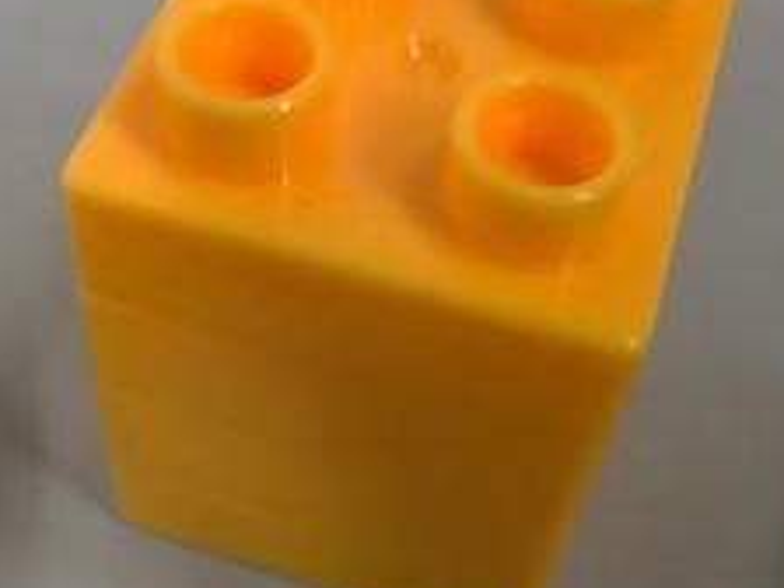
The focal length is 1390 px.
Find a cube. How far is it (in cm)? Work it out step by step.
Pixel: (393, 271)
Edges: (99, 111), (658, 303)
Size in pixels = sqrt((658 - 99)^2 + (303 - 111)^2) = 591 px
Actual size: about 3.3 cm
Distance = focal length * actual size / size in pixels = 1390 * 3.3 / 591 = 7.8 cm
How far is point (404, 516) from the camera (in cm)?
8.7
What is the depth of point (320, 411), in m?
0.082
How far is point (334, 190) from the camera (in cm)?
7.5
